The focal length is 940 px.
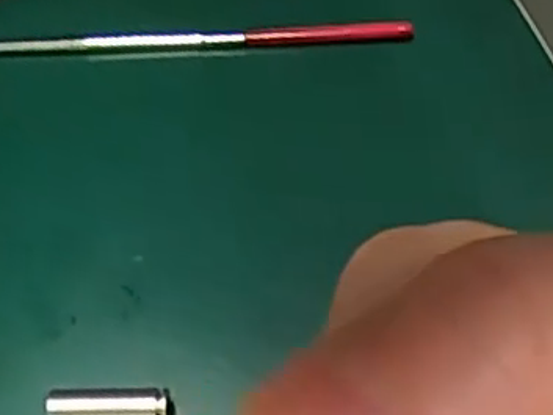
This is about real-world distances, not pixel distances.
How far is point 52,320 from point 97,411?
29 mm

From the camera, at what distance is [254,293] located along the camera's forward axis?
0.218 meters

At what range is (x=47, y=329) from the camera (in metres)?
0.213

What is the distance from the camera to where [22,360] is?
209 millimetres

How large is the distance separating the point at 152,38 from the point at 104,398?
109 mm

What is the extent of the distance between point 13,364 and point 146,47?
0.098 meters

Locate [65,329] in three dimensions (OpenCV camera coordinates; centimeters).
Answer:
(-4.7, 2.7, 21.2)

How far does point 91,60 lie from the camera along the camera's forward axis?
0.263 m

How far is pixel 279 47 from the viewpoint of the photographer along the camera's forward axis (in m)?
0.264

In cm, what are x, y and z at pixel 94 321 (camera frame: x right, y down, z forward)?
(-4.1, 2.6, 21.3)

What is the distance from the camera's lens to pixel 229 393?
199 millimetres

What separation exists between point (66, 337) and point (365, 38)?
0.116 meters

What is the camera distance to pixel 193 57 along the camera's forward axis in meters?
0.264

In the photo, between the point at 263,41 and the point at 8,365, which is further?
the point at 263,41

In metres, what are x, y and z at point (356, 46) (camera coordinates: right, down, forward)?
(0.022, -0.045, 0.263)

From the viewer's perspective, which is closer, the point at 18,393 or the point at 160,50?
the point at 18,393

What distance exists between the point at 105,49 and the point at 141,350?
9.3 cm

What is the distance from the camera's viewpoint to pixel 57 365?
0.208m

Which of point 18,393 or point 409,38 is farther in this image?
point 409,38

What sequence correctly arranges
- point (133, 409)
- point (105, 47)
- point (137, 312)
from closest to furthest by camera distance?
point (133, 409) < point (137, 312) < point (105, 47)

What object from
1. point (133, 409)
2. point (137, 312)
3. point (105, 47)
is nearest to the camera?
point (133, 409)

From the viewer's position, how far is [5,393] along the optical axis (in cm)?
20.5
